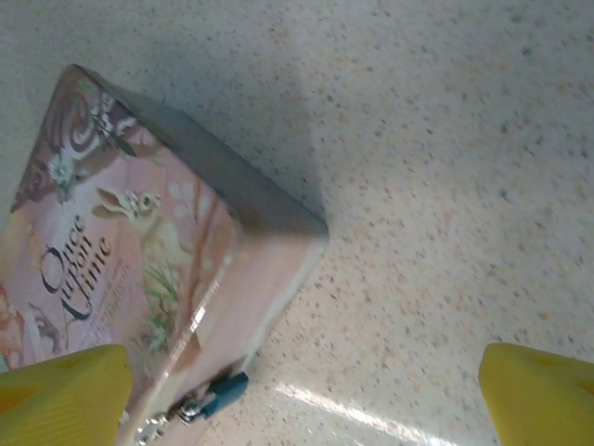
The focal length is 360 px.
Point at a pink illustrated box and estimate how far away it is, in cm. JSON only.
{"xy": [149, 242], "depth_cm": 17.1}
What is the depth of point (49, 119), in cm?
22.2
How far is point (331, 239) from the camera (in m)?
0.22
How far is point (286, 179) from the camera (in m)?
0.23
